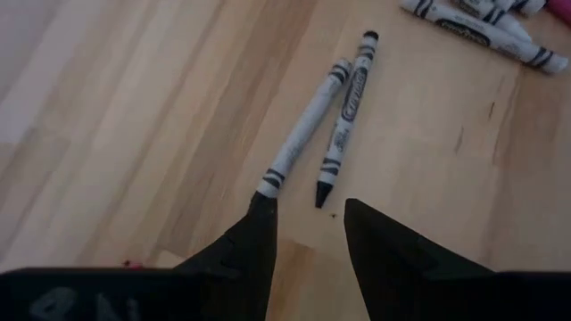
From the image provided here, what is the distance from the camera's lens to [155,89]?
15.2 centimetres

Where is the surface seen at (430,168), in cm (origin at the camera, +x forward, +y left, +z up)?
(13.4, -6.7, -0.2)

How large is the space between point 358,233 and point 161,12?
160mm

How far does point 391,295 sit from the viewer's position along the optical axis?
0.234ft

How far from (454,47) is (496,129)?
0.047 m

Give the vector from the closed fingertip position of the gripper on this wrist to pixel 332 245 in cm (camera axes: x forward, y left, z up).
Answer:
(2.0, -1.0, -1.8)

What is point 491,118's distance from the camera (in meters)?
0.138

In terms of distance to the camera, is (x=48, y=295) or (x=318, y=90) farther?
(x=318, y=90)

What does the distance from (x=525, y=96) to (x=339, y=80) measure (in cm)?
9.1

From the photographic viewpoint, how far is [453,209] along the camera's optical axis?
129 millimetres

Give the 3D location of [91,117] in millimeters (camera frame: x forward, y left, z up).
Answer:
(151, 103, 24)

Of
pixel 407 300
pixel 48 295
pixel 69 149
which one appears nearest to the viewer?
pixel 48 295

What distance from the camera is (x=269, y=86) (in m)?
0.149

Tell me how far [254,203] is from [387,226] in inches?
2.57

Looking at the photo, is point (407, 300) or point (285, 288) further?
point (285, 288)

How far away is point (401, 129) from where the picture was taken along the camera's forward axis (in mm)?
139

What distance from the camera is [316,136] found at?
0.463ft

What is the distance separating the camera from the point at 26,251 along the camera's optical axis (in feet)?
0.449

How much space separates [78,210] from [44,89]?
0.072m

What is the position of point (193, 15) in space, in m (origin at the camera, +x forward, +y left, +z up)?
(0.161, 0.053, 0.083)

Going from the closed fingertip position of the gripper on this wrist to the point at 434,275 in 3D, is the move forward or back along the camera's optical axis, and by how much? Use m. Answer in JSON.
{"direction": "back", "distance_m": 0.053}

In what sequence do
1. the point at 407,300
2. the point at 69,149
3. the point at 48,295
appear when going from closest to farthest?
the point at 48,295 → the point at 407,300 → the point at 69,149

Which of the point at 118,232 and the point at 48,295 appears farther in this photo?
the point at 118,232

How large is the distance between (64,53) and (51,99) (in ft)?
0.091

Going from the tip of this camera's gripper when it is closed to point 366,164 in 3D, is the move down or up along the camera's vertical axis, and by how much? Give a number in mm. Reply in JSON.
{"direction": "up", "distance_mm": 18}

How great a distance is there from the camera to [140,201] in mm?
139

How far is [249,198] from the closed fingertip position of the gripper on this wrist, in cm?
3.9
